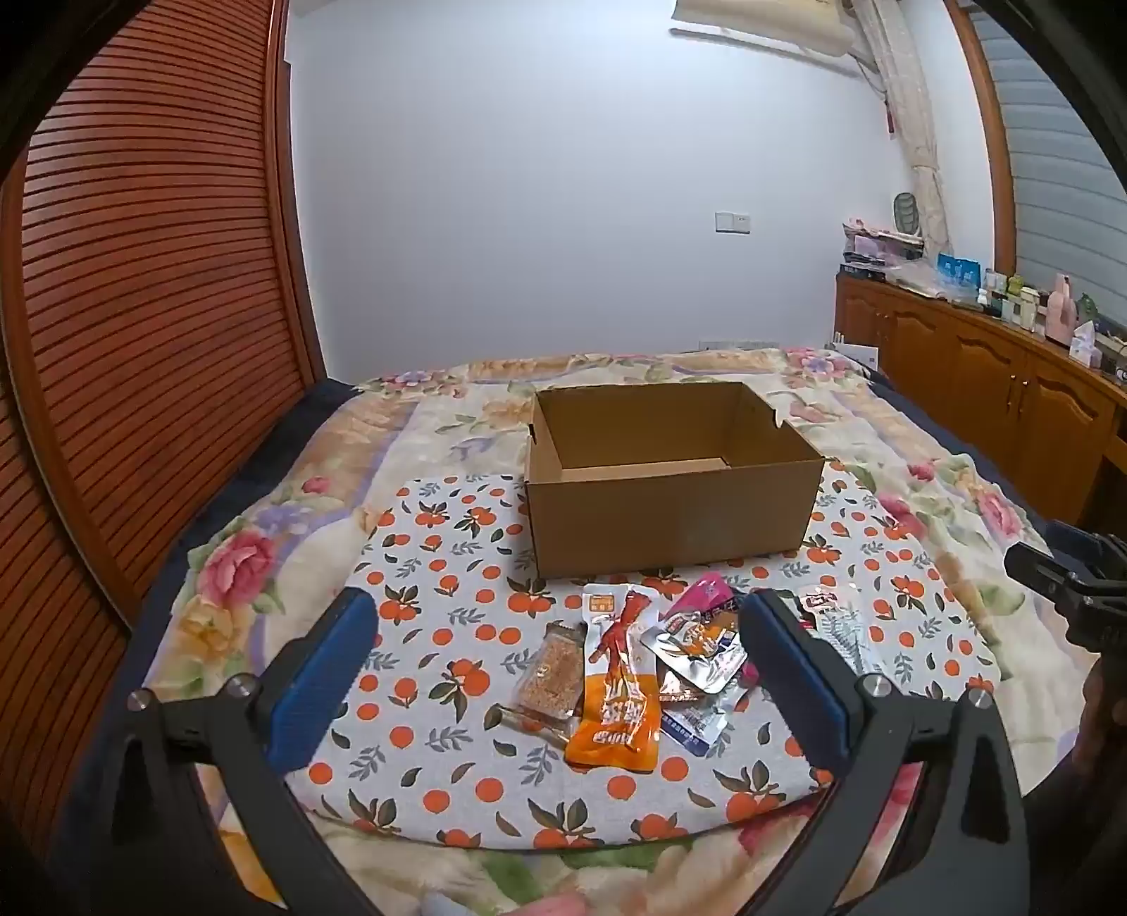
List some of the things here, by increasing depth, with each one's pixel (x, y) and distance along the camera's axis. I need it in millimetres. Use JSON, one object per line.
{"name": "orange snack packet", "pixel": [620, 724], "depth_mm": 278}
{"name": "orange print cloth", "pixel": [419, 747], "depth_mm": 279}
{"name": "clear plastic food packet", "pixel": [696, 726], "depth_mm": 280}
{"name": "clear plastic food packet", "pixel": [558, 734], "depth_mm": 282}
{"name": "clear plastic food packet", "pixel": [550, 688], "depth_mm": 310}
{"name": "clear plastic food packet", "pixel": [832, 615], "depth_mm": 344}
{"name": "pink snack packet", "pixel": [711, 590], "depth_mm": 370}
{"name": "cardboard box", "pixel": [620, 478], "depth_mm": 381}

